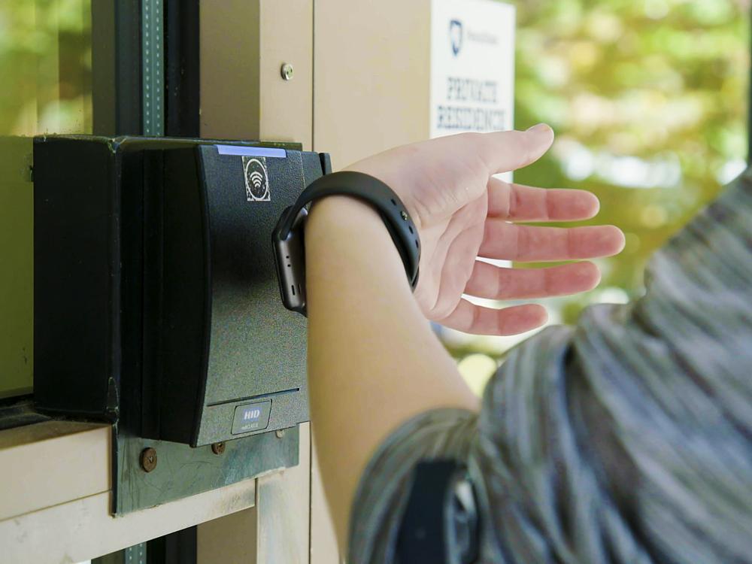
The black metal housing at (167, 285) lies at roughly 0.588 m from the camera.
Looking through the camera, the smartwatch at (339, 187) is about 0.508 m away.
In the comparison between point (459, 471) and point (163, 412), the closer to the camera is point (459, 471).
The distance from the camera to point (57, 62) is 0.619 m.
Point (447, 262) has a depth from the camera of 0.611 m.
